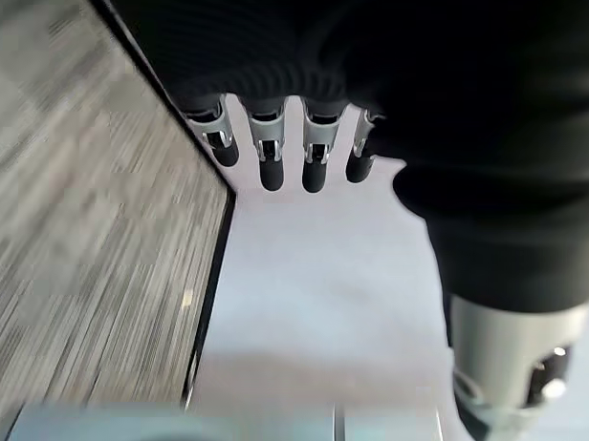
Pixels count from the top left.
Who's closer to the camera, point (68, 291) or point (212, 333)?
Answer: point (68, 291)
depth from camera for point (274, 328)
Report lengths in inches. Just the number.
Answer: 37.9
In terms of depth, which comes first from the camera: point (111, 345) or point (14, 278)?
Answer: point (14, 278)
